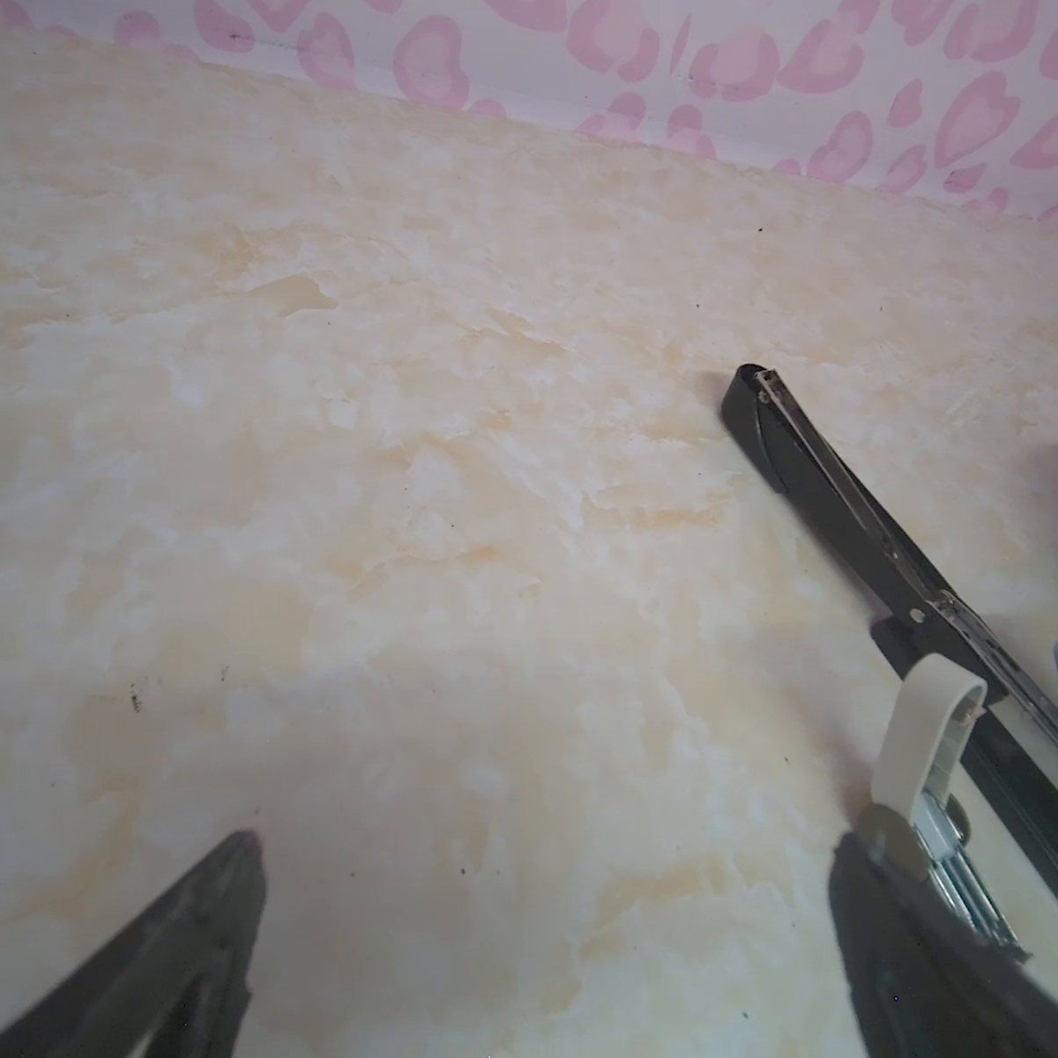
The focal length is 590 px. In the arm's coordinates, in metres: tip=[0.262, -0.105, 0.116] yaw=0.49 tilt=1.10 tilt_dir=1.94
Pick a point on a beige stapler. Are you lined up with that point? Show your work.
Beige stapler: pixel (921, 733)
Going straight down, the gripper lands at: (452, 925)
Gap right in the image ≈ 0.150 m
Gap up in the image ≈ 0.049 m
Image right, in the arm's axes = (cos(yaw), sin(yaw)) = (cos(0.49), sin(0.49)) = (0.882, 0.471)
Image up, in the arm's axes = (-sin(yaw), cos(yaw)) = (-0.471, 0.882)
Move = gap right × image right + gap up × image up = 0.150 × (0.882, 0.471) + 0.049 × (-0.471, 0.882) = (0.109, 0.114) m
Target = tip + move = (0.262, -0.105) + (0.109, 0.114) = (0.371, 0.009) m
Length of the move = √(0.109² + 0.114²) = 0.158 m
Lined up (within 0.02 m)? 0.158 ≥ 0.02, so no
